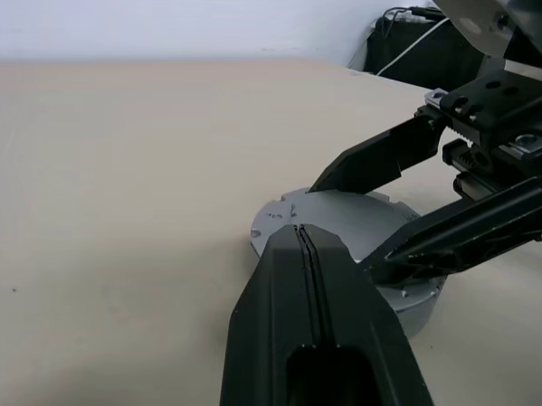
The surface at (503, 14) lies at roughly 4.3 inches from the camera.
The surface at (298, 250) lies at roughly 3.0 inches from the camera.
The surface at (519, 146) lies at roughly 5.2 inches from the camera.
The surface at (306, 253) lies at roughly 2.9 inches from the camera.
